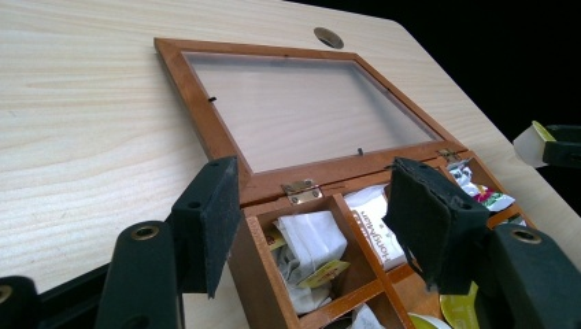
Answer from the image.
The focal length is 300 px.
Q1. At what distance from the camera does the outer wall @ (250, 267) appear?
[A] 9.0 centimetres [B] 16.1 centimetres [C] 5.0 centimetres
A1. [B]

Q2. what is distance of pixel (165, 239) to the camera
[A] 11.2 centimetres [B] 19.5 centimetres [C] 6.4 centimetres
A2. [C]

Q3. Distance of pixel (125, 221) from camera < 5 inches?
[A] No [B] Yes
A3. [A]

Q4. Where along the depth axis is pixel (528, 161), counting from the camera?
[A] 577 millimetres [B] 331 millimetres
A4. [B]

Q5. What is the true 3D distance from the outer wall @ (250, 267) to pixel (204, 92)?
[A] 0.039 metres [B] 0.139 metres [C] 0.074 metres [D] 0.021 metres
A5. [B]

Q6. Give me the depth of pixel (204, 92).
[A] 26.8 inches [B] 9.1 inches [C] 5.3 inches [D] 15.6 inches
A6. [B]

